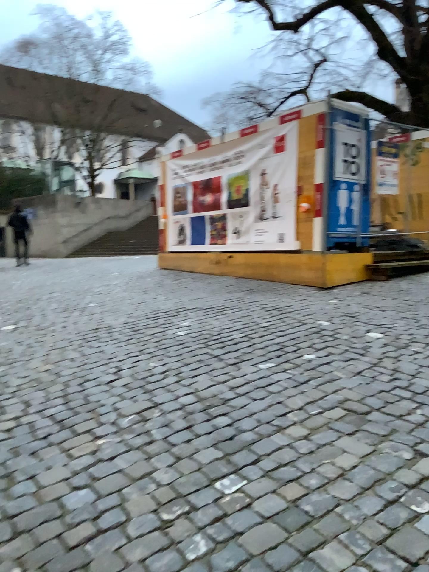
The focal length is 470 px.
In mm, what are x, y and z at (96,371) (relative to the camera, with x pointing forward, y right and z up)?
(3758, -931, -723)

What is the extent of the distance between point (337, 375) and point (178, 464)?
1572mm

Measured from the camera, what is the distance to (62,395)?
10.8 feet

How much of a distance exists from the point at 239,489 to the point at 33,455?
1.13 m

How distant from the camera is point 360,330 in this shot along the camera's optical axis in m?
4.61

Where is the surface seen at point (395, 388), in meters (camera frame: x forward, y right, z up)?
(3.20, 1.23, -0.74)

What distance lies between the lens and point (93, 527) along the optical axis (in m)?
1.93

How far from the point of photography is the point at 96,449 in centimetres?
255

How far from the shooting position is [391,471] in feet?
7.37

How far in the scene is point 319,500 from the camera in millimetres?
2045

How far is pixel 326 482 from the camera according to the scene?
2.18 m

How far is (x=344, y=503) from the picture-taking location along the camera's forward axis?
2.02m

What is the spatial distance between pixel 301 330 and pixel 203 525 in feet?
9.78

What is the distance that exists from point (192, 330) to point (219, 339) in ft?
1.42

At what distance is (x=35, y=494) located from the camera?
218cm

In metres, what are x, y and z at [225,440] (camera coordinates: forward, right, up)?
(2.59, 0.07, -0.88)

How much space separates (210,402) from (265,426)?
19.1 inches
